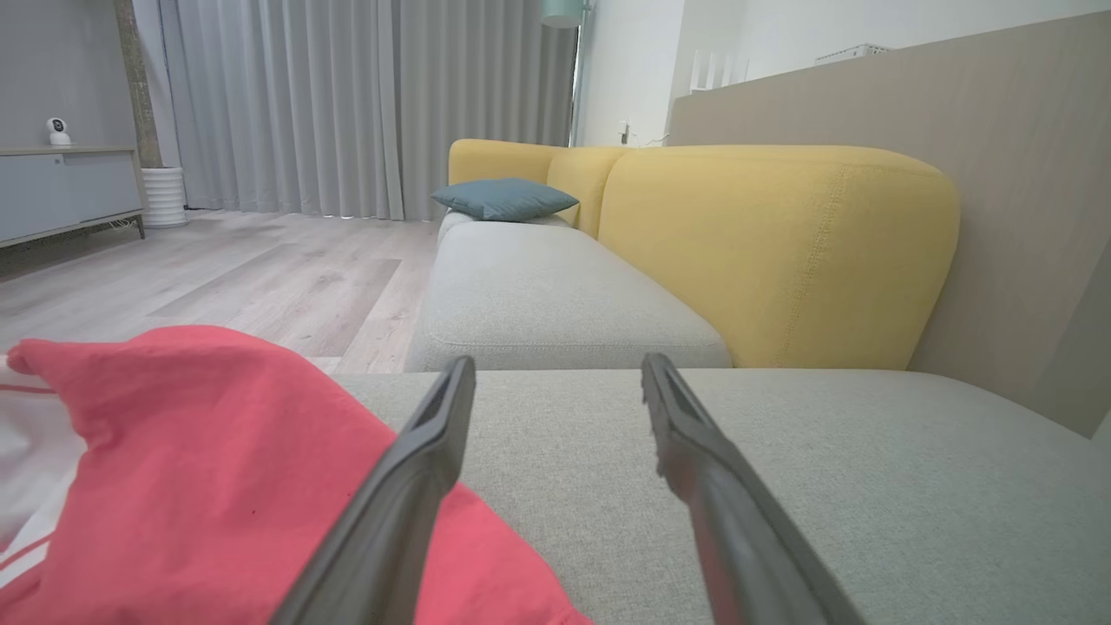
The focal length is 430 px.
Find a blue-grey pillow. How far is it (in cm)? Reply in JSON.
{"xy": [510, 198], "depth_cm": 170.1}
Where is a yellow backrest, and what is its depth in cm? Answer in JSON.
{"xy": [792, 235], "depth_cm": 67.6}
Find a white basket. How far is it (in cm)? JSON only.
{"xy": [163, 180], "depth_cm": 248.1}
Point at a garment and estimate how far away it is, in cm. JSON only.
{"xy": [237, 448], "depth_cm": 20.9}
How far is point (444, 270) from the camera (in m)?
0.96
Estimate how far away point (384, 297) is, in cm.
176.8
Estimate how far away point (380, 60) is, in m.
3.10
